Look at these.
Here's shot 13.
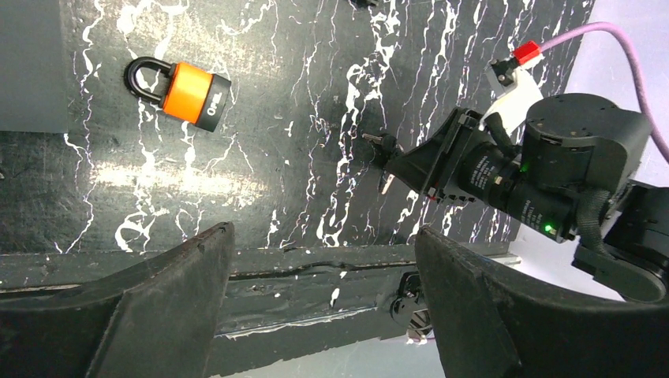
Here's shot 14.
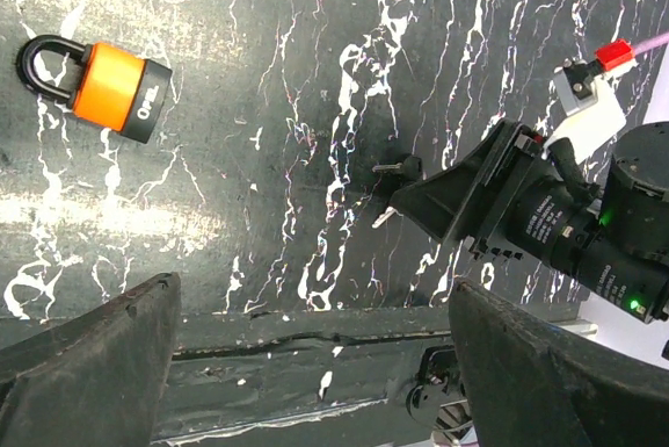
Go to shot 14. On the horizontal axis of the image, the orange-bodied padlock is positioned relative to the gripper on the left.
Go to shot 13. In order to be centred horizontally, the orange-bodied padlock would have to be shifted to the right.
